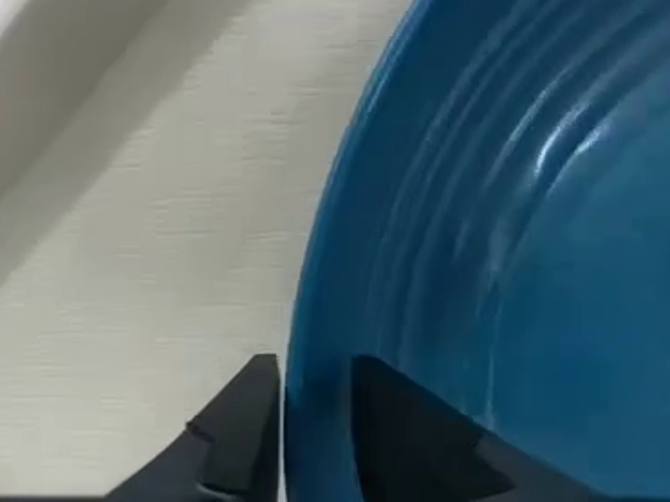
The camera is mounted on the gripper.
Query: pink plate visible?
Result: no
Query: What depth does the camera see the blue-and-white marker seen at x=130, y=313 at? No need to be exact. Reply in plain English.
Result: This image doesn't seem to have a blue-and-white marker in it.
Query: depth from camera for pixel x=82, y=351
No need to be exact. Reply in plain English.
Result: 5 inches, roughly.
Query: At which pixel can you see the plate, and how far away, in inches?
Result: x=596, y=262, 5 inches
